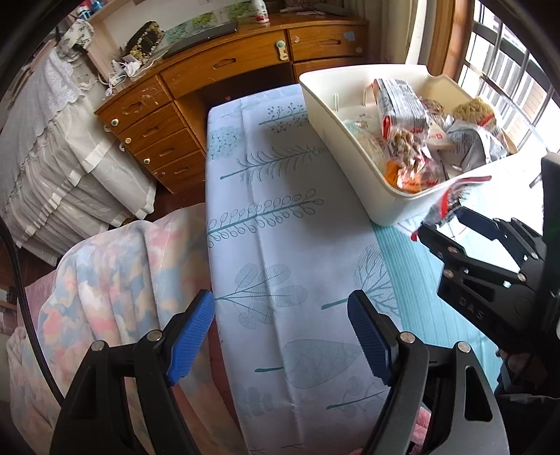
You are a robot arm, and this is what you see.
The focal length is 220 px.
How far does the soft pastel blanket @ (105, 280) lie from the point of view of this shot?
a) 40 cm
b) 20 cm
a) 40 cm
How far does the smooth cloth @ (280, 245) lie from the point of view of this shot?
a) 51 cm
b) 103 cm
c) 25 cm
c) 25 cm
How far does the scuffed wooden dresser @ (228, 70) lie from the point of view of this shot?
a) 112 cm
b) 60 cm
b) 60 cm
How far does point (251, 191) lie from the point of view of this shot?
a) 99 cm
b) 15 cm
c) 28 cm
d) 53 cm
c) 28 cm
